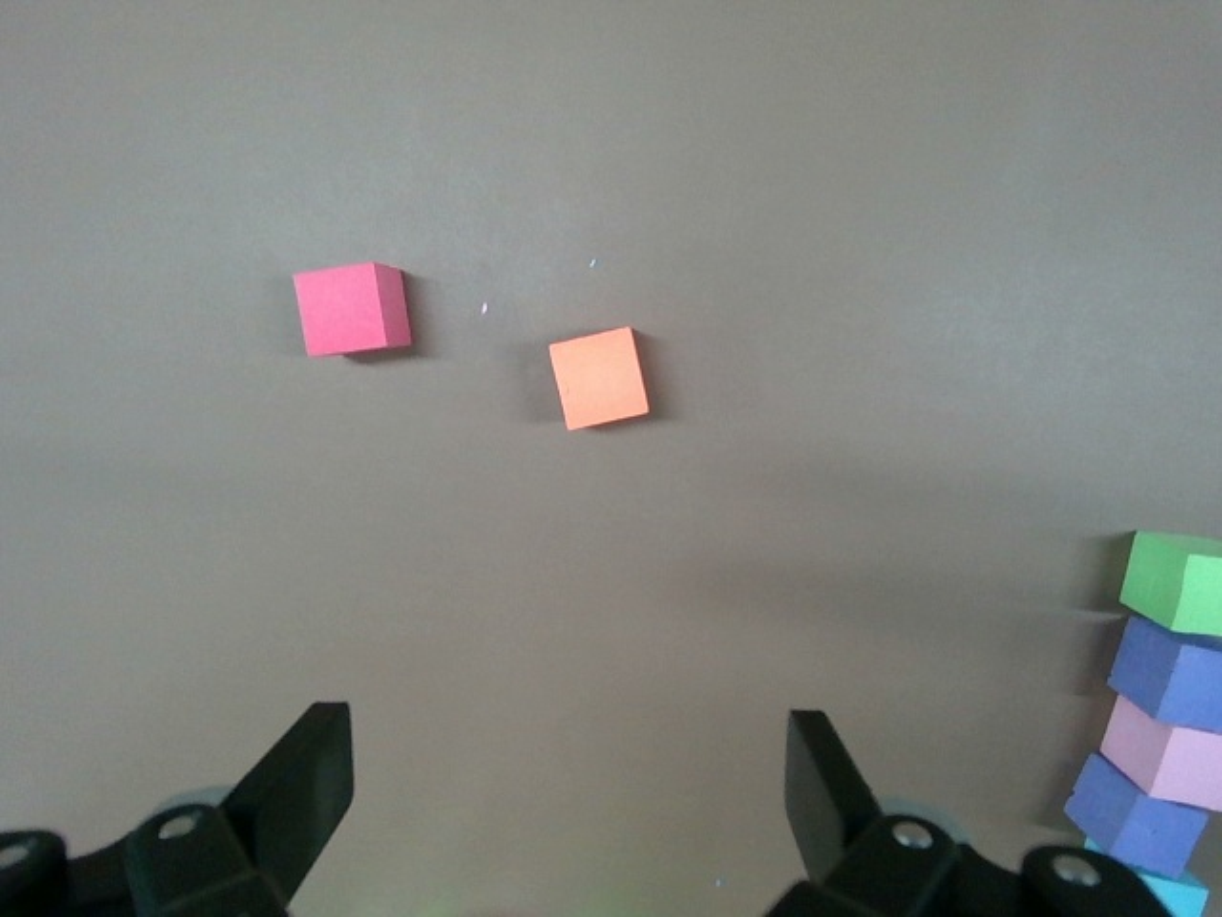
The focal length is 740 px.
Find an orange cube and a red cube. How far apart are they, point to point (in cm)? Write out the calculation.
Orange cube: pixel (600, 377), depth: about 52.0 cm
Red cube: pixel (354, 308), depth: about 51.8 cm
Gap in the image plane: about 17.9 cm
Depth gap = 52.0 - 51.8 = 0.2 cm
Straight-line distance = sqrt(gap in the image plane^2 + depth gap^2) = sqrt(17.9^2 + 0.2^2) = 17.9 cm
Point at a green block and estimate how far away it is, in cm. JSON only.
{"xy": [1175, 579], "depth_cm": 53.9}
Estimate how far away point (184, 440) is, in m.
0.597
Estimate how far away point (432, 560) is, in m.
0.608
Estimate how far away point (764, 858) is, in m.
0.642
